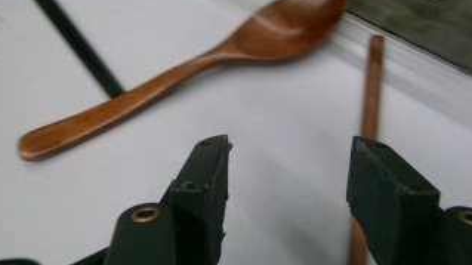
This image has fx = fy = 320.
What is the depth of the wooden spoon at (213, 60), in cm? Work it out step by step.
True span ≈ 17.9 cm
Endpoints: (20, 147), (345, 2)
Span in pixels = √((345 - 20)² + (147 - 2)²) = 356 px
Depth = focal length · true span / span in pixels = 320 · 17.9 / 356 = 16.1 cm
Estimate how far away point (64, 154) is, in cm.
15.8
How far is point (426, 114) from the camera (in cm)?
15.6
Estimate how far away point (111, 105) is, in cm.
16.4
